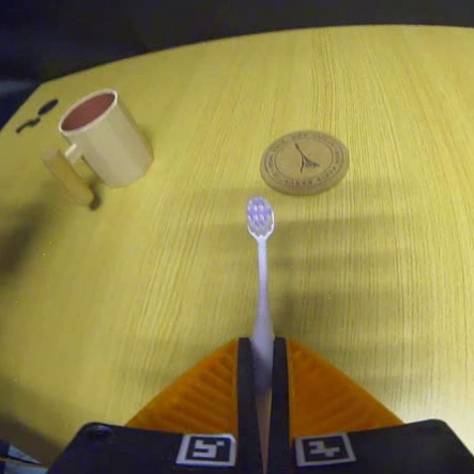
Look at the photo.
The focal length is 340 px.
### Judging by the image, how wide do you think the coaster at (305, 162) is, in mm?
Around 89 mm across.

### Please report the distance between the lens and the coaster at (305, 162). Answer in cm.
The depth is 34 cm.

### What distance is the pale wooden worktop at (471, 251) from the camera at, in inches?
Its depth is about 10 in.

